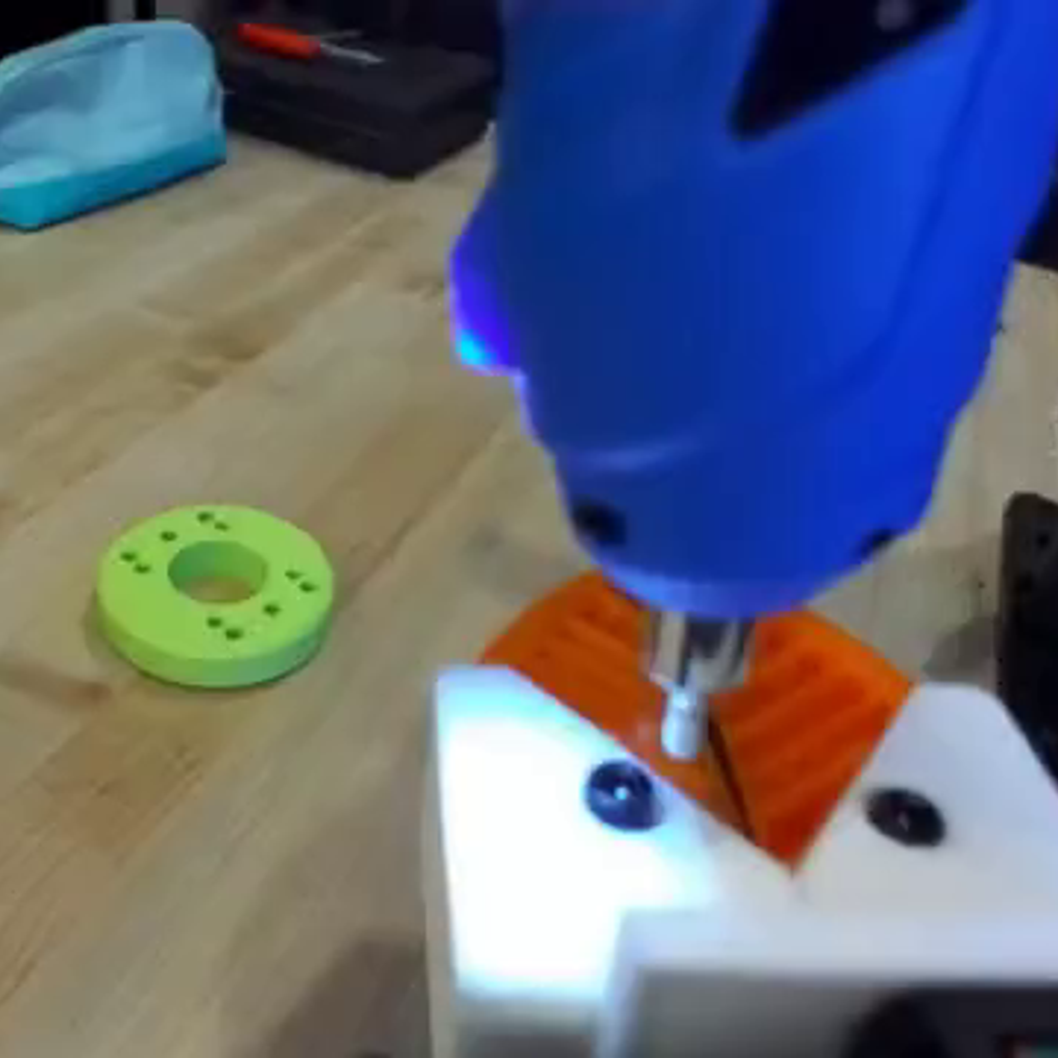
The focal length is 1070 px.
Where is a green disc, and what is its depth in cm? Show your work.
Location: (210, 574)
Opposite edges: (98, 596), (333, 596)
Apparent size = 333 - 98 = 235 px
True size ≈ 8.5 cm
Distance = focal length * true size / apparent size = 1070 * 8.5 / 235 = 38.7 cm
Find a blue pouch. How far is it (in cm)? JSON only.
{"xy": [86, 127], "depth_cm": 68.7}
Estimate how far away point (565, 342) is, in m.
0.12
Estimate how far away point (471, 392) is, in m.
0.57
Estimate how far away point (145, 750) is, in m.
0.36
